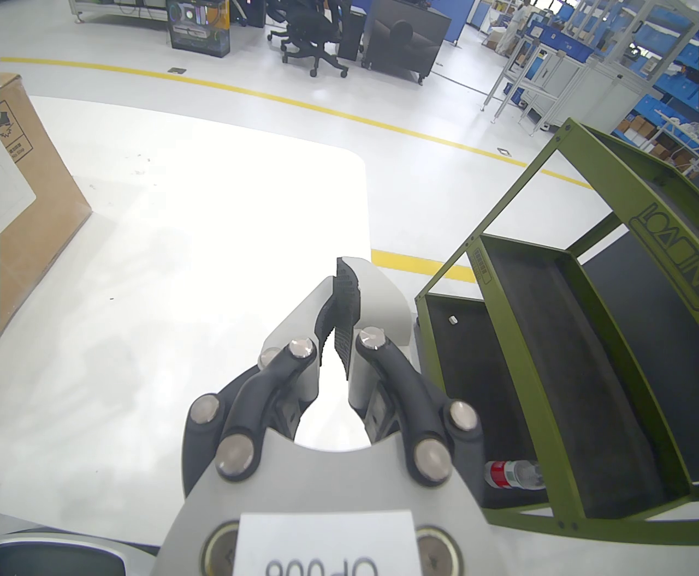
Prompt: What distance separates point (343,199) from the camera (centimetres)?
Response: 45.1 cm

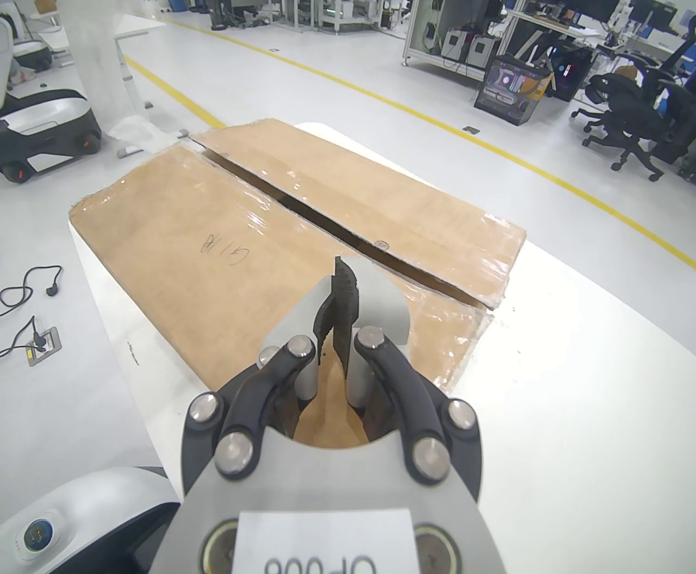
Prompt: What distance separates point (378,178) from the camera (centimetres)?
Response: 24.1 cm

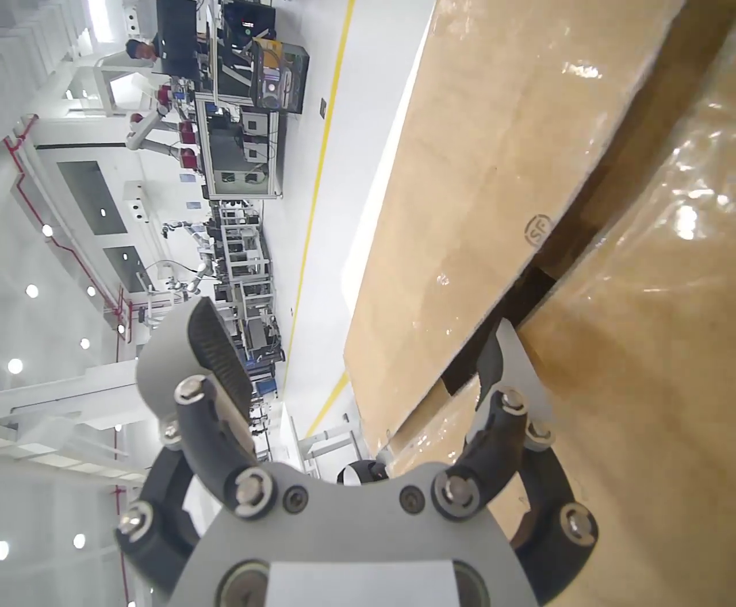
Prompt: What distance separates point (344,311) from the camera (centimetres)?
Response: 232.0 cm

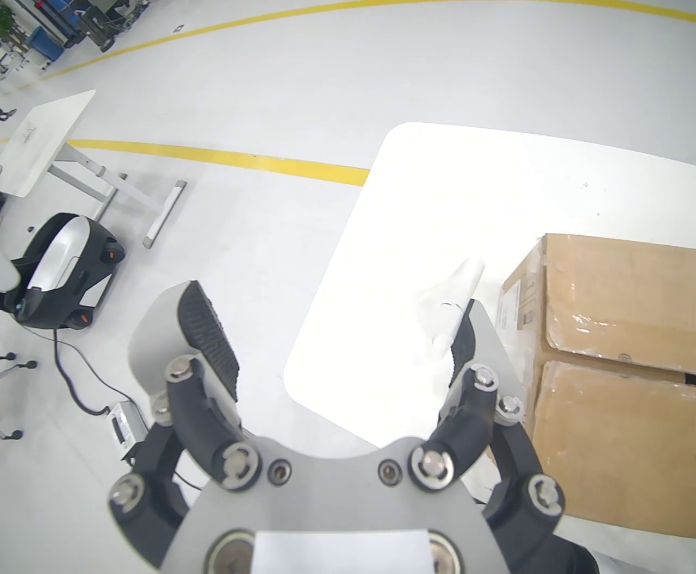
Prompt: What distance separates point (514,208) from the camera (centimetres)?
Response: 42.2 cm

